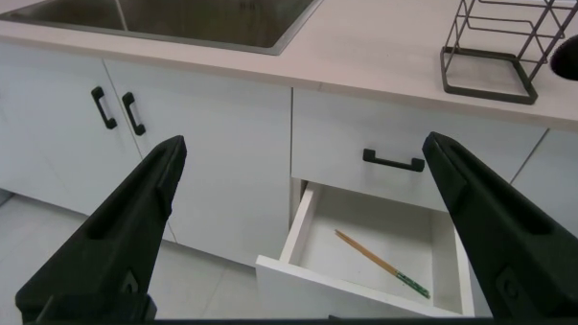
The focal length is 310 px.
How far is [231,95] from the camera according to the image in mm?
559

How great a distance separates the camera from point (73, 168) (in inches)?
34.42

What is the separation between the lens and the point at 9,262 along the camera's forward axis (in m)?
1.03

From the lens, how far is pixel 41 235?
1094 mm

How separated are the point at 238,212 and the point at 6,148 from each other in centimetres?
74.6

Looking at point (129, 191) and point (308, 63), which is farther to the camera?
point (308, 63)

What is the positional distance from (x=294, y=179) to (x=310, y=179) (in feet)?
0.12

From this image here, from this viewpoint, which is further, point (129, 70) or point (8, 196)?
point (8, 196)

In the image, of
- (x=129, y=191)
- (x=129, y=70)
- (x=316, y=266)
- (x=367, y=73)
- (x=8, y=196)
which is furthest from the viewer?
(x=8, y=196)

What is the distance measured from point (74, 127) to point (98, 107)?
0.17m

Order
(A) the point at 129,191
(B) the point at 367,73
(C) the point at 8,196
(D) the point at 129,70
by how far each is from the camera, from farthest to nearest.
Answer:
(C) the point at 8,196
(D) the point at 129,70
(B) the point at 367,73
(A) the point at 129,191

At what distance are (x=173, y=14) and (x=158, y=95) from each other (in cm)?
47.2

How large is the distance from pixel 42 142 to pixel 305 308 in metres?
0.82

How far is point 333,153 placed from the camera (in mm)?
579

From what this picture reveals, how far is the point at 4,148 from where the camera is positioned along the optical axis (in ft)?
3.03

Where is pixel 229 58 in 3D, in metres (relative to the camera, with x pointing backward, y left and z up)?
(-0.539, 0.103, 0.179)

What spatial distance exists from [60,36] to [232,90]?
14.63 inches

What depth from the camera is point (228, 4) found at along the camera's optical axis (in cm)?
88.2

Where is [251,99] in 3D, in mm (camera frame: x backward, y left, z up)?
(-551, 66, 110)

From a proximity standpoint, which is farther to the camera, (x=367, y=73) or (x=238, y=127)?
(x=238, y=127)

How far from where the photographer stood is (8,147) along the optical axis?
91.1 cm

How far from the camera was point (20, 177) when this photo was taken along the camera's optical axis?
101.1 centimetres

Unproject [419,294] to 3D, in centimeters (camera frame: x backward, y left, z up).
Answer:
(-64.8, -26.7, -27.2)
